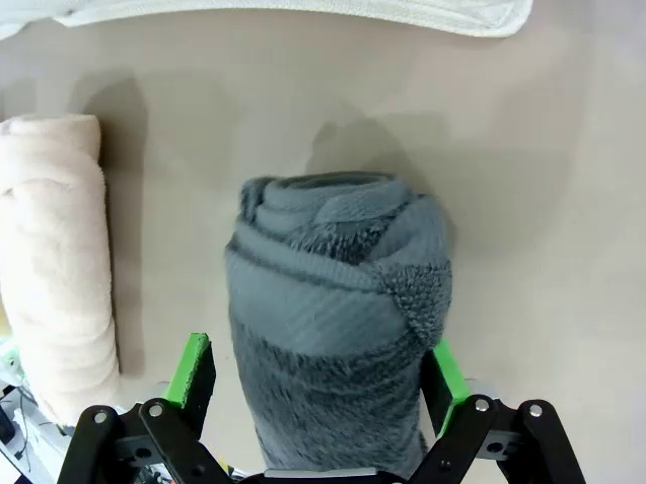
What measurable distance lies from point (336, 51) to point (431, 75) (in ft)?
0.133

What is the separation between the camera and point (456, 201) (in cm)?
14.6

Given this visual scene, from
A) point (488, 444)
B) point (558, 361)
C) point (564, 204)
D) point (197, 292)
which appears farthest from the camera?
point (197, 292)

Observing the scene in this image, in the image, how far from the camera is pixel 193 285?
0.200 m

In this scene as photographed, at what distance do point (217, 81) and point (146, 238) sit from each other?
10.1cm

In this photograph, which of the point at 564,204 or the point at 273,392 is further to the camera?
the point at 564,204

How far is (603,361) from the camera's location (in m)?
0.145

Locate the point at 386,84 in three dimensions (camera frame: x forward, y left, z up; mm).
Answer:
(139, -26, 64)

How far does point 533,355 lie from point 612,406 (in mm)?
75

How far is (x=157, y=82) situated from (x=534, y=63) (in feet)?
0.585

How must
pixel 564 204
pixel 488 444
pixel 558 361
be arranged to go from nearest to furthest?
pixel 488 444, pixel 564 204, pixel 558 361

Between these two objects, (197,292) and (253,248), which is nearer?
(253,248)

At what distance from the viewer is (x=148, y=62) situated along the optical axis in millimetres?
165

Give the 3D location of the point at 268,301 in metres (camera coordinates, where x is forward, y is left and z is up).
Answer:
(0.097, 0.015, -0.016)

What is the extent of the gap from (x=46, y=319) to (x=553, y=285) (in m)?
0.264

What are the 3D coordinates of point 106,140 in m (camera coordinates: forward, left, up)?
(0.188, 0.129, 0.061)

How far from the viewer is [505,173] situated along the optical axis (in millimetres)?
136

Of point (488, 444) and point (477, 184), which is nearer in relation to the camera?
point (488, 444)

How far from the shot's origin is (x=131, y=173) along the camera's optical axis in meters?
0.189

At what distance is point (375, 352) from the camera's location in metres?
0.095

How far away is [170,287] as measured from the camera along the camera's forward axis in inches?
8.11

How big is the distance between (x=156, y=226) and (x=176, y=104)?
0.070 m

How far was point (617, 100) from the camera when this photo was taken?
0.110 meters
